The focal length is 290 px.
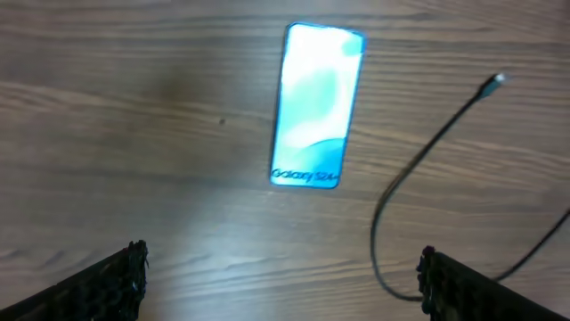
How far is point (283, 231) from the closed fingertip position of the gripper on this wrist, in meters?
0.235

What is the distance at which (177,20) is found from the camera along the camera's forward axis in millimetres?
248

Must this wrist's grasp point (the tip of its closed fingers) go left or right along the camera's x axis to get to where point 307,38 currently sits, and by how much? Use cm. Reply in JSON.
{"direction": "right", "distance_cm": 2.1}

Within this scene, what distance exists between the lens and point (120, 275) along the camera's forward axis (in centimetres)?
8.2

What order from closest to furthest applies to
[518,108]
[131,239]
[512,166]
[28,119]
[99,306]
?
[99,306]
[28,119]
[131,239]
[518,108]
[512,166]

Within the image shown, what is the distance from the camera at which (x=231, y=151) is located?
0.289m

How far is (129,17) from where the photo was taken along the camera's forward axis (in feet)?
0.792

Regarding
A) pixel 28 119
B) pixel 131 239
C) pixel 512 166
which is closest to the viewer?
pixel 28 119

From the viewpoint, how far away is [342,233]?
33.9 centimetres

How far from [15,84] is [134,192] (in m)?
0.130

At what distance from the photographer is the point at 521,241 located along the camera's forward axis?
1.283ft

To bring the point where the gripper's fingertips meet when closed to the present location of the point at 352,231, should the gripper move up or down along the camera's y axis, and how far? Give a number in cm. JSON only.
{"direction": "down", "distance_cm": 4.9}

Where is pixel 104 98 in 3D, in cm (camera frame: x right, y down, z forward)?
(-16.2, -5.6, 25.6)

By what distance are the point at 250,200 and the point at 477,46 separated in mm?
288

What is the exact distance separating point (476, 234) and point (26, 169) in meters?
0.508

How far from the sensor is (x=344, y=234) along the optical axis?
0.340m

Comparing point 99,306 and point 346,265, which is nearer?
point 99,306

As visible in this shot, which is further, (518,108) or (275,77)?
(518,108)

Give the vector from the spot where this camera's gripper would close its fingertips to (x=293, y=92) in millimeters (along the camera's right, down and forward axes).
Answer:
(8, -99, 181)

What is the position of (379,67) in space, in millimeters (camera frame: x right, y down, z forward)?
(94, -94, 290)

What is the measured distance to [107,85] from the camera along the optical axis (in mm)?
253

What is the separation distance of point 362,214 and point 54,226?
0.320 m

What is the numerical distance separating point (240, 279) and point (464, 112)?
0.316m

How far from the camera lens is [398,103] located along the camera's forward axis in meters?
0.304

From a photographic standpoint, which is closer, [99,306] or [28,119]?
[99,306]

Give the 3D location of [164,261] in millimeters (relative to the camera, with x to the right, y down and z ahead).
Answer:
(-132, 109, 312)

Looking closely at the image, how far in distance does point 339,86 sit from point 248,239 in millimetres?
188
